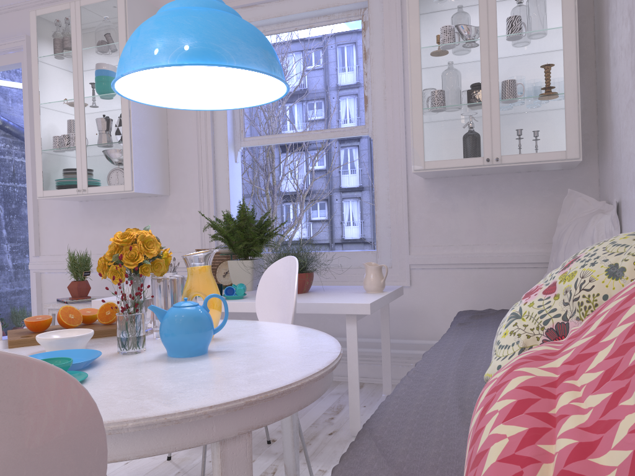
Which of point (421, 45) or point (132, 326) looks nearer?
point (132, 326)

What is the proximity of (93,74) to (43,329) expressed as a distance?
7.99ft

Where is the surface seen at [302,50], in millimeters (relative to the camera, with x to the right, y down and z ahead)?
(-102, -1264, 3705)

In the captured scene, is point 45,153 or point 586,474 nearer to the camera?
point 586,474

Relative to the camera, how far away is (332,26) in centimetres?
363

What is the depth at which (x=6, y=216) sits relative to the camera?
510 cm

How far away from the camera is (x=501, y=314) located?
2789 millimetres

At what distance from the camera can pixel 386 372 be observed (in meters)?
3.07

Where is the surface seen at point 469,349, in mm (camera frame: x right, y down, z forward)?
(561, 410, 2027)

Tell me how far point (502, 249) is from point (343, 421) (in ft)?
4.37

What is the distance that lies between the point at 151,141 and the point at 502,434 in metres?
3.47

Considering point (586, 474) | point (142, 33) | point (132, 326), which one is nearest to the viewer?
point (586, 474)

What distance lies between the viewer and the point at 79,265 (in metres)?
3.57

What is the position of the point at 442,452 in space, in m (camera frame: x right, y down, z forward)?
(0.25, 0.43, 1.11)

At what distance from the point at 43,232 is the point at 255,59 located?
11.1 ft

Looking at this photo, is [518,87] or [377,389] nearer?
[518,87]

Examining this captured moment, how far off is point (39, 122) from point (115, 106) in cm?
65

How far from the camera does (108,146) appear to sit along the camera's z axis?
3599 mm

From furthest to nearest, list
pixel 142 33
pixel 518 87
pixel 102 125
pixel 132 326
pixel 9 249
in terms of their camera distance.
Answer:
pixel 9 249, pixel 102 125, pixel 518 87, pixel 142 33, pixel 132 326

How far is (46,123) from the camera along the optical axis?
378 cm

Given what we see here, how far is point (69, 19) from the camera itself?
3.69 m

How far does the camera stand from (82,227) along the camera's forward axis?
13.7 feet

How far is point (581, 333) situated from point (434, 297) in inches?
99.4
